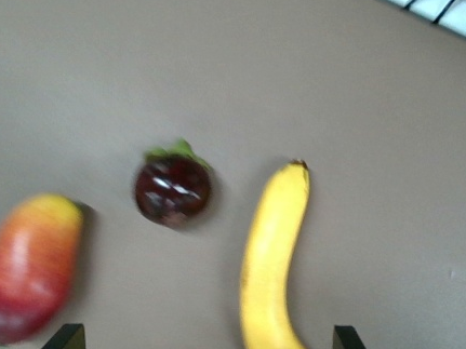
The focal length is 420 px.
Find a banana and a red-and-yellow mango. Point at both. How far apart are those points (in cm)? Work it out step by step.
Banana: pixel (274, 282), depth ≈ 30.8 cm
Red-and-yellow mango: pixel (31, 266), depth ≈ 30.5 cm
Gap in the image plane ≈ 17.8 cm
Depth gap = 30.8 − 30.5 = 0.3 cm
Total distance = √(gap in the image plane² + depth gap²) = √(17.8² + 0.3²) = 17.8 cm
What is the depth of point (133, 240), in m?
0.354
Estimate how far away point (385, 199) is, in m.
0.345
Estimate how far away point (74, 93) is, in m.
0.369
